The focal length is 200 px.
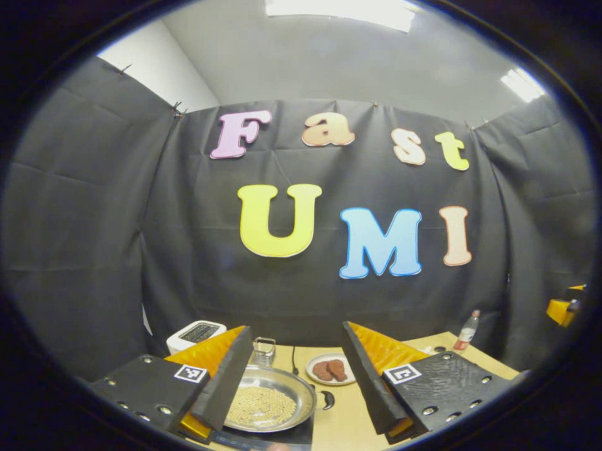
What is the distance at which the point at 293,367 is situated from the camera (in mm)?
552

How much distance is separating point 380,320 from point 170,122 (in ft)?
5.904

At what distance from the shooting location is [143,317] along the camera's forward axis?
28.62 inches

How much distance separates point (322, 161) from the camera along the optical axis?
2.889 feet

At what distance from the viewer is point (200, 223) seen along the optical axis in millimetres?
858

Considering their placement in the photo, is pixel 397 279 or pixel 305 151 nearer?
pixel 397 279

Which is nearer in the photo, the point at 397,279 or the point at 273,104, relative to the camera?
the point at 397,279

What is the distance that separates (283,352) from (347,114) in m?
1.356

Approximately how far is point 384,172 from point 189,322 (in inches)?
49.95

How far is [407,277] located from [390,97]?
1630 mm

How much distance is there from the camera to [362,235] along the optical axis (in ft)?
2.679

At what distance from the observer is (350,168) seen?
0.869 metres

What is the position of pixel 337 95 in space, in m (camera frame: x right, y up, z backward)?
(0.325, 1.314, -1.407)

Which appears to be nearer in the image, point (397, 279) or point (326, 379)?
point (326, 379)

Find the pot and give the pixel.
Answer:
(270, 406)

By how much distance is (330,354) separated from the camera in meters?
0.622

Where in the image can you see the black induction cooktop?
(301, 433)

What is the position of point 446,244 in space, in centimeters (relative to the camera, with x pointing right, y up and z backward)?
(70.8, -10.0, -78.7)

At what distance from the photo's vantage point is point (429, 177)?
0.846 metres
